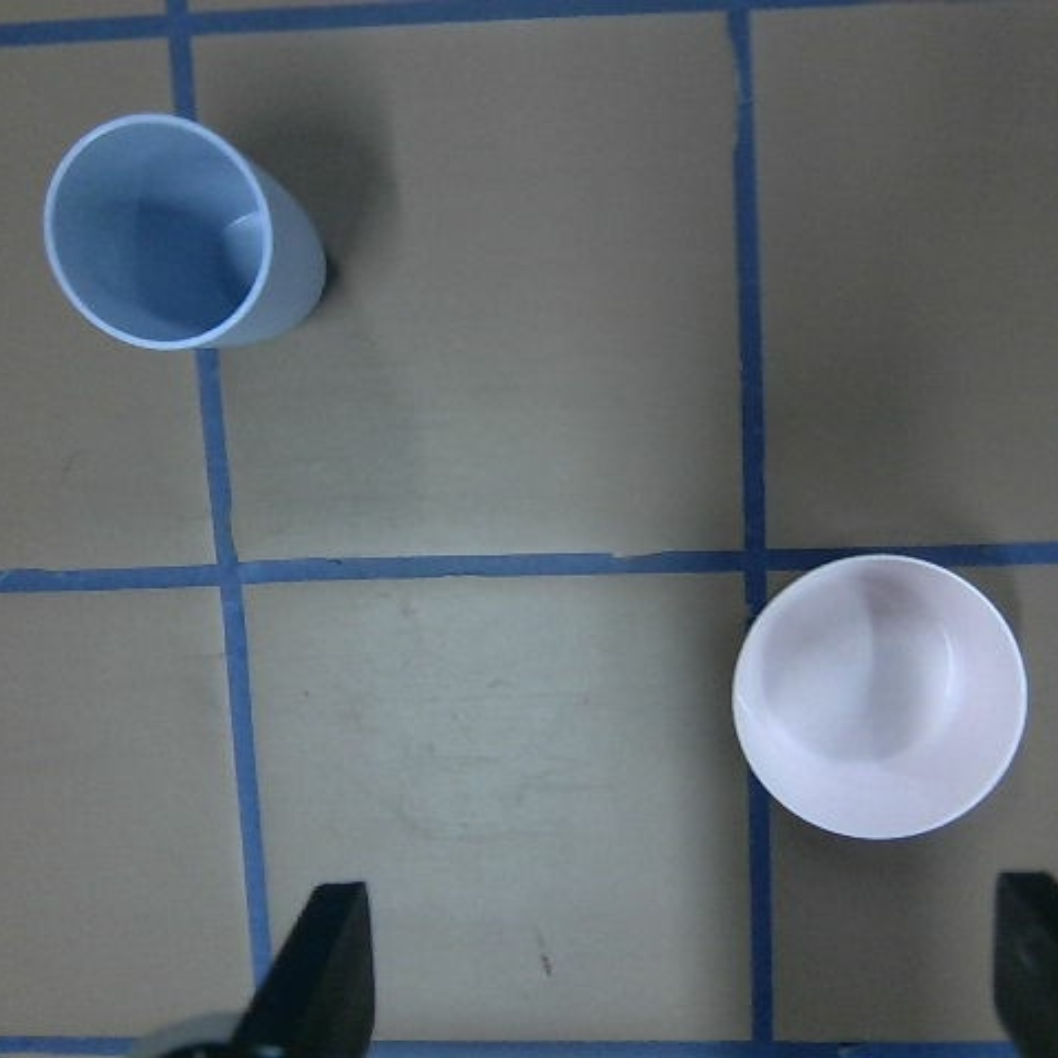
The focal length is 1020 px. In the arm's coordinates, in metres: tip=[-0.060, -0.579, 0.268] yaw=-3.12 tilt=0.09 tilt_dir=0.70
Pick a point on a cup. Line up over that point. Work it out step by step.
Cup: pixel (181, 247)
Going straight down, the gripper lands at: (670, 571)
Gap right in the image ≈ -0.185 m
Gap up in the image ≈ 0.130 m
Image right, in the arm's axes = (cos(yaw), sin(yaw)) = (cos(-3.12), sin(-3.12)) = (-1.000, -0.022)
Image up, in the arm's axes = (-sin(yaw), cos(yaw)) = (0.022, -1.000)
Move = gap right × image right + gap up × image up = -0.185 × (-1.000, -0.022) + 0.130 × (0.022, -1.000) = (0.188, -0.126) m
New position = tip + move = (-0.060, -0.579) + (0.188, -0.126) = (0.128, -0.705) m
Length of the move = √(0.188² + (-0.126)²) = 0.226 m
Lined up to begin with (within 0.02 m)? 0.226 ≥ 0.02, so no
